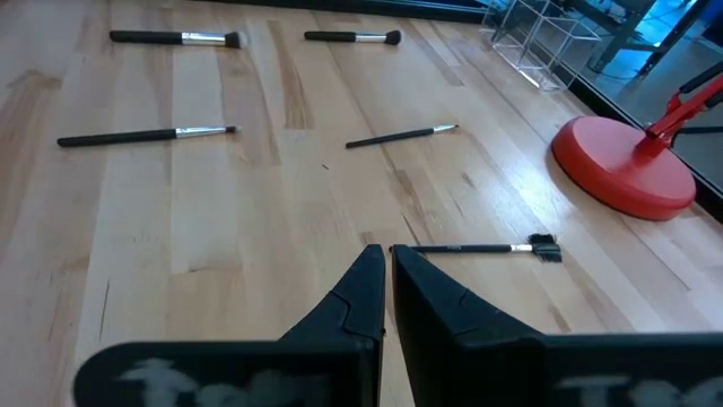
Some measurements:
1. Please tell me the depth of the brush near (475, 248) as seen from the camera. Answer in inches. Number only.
11.6
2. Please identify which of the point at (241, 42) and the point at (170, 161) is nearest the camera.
point at (170, 161)
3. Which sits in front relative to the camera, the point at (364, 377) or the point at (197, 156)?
point at (364, 377)
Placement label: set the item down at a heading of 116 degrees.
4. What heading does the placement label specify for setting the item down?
The placement label specifies a heading of 116 degrees.
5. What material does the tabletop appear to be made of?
The tabletop appears to be made of light-colored wood.
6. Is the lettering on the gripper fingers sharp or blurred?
The lettering on the gripper fingers appears blurred.
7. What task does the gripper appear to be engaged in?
Picking up makeup brushes
